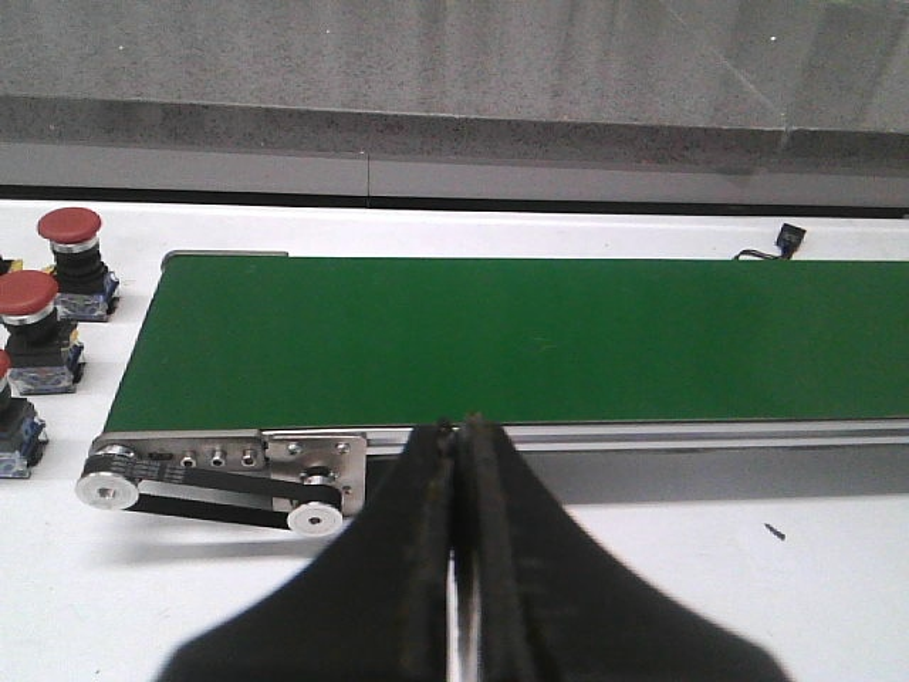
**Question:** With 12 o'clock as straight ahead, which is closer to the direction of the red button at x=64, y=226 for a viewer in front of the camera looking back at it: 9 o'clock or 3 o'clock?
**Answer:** 3 o'clock

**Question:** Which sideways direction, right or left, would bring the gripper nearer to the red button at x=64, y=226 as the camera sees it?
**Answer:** left

